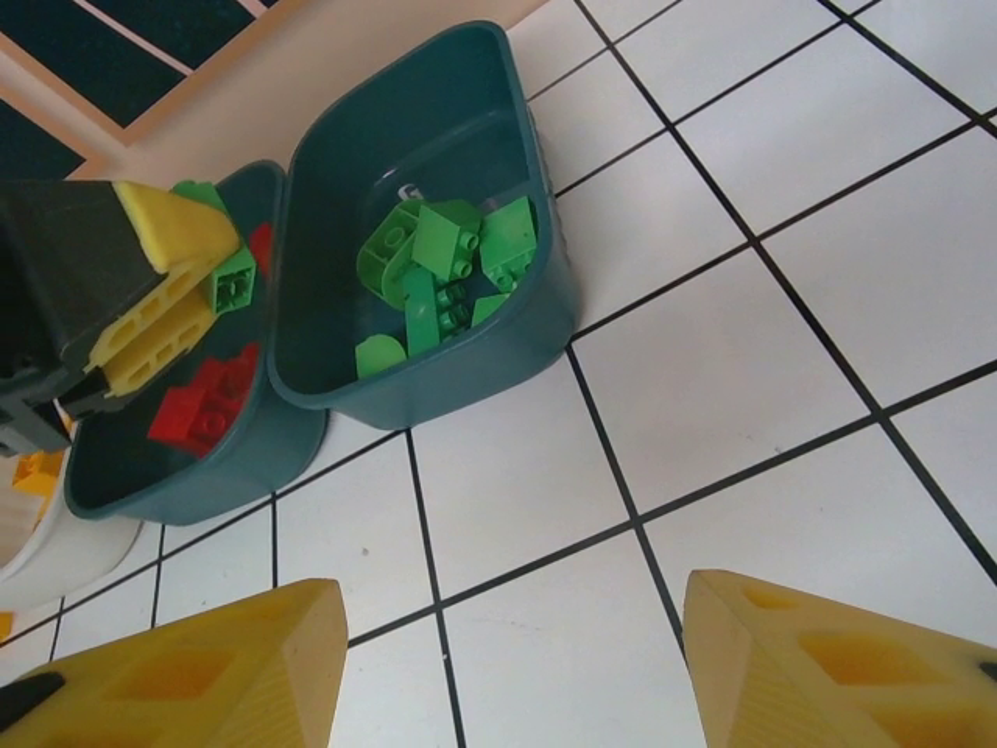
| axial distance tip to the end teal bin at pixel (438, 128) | 392 mm |
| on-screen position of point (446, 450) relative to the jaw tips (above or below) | above |
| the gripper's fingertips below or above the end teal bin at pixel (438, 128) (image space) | below |
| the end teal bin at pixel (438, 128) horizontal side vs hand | left |
